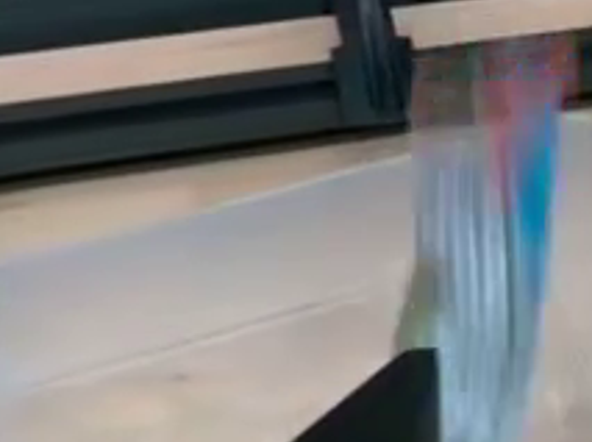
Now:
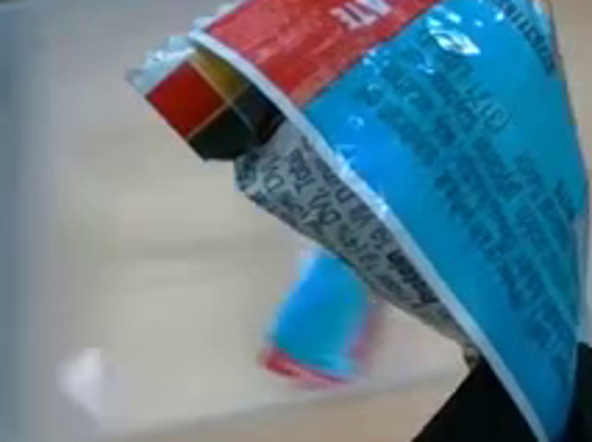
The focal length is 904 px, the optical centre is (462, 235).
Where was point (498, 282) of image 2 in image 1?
moved
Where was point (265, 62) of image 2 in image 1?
moved
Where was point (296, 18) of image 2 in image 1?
moved
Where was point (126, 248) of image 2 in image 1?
out of view
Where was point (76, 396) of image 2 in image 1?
out of view
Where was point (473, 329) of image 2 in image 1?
moved
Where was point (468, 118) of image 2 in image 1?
out of view
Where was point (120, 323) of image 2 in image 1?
out of view
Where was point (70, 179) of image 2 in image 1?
out of view
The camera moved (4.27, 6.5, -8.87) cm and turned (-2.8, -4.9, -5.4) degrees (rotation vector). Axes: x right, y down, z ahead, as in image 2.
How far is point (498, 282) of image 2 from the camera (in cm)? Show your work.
In image 1: it moved, so can't triangulate
Depth by eye ≈ 8.7 cm
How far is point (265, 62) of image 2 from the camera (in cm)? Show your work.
In image 1: it moved, so can't triangulate
Depth by eye ≈ 7.8 cm
